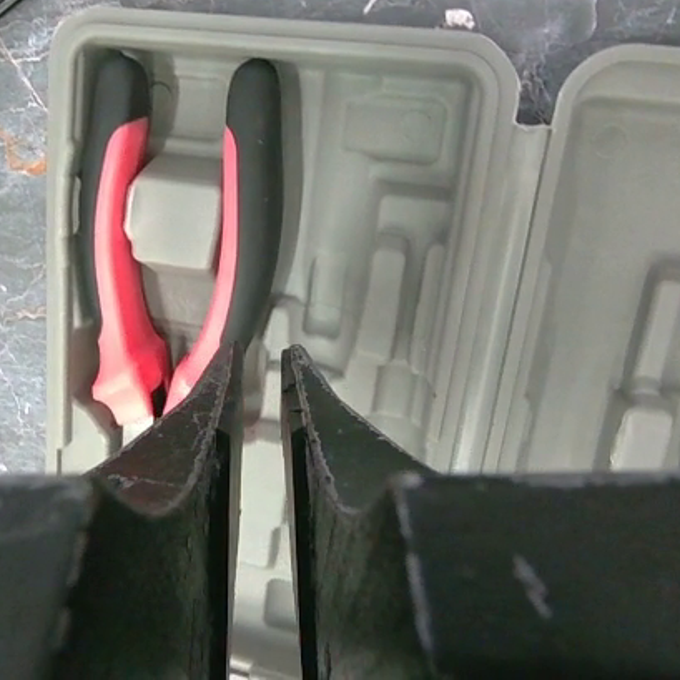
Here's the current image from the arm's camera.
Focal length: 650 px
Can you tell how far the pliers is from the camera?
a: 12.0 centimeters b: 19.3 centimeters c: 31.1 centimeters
b
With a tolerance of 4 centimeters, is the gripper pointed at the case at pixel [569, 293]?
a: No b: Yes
a
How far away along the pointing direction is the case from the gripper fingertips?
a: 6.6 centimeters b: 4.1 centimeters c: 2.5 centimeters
c
